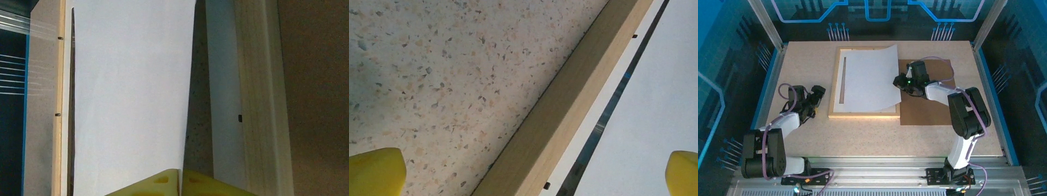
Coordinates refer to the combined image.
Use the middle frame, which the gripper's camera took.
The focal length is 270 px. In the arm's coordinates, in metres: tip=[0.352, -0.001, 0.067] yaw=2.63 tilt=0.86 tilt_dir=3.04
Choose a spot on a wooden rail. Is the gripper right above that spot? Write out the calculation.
Wooden rail: at (585, 80)
Going straight down, the gripper lands at: (451, 122)
Gap right in the image ≈ 0.080 m
Gap up in the image ≈ 0.012 m
Image right, in the arm's axes = (cos(yaw), sin(yaw)) = (cos(2.63), sin(2.63)) = (-0.872, 0.490)
Image up, in the arm's axes = (-sin(yaw), cos(yaw)) = (-0.490, -0.872)
Move = gap right × image right + gap up × image up = 0.080 × (-0.872, 0.490) + 0.012 × (-0.490, -0.872) = (-0.076, 0.029) m
New position = tip + move = (0.352, -0.001) + (-0.076, 0.029) = (0.276, 0.028) m
Length of the move = √((-0.076)² + 0.029²) = 0.081 m
Lined up (within 0.02 m)? 0.081 ≥ 0.02, so no
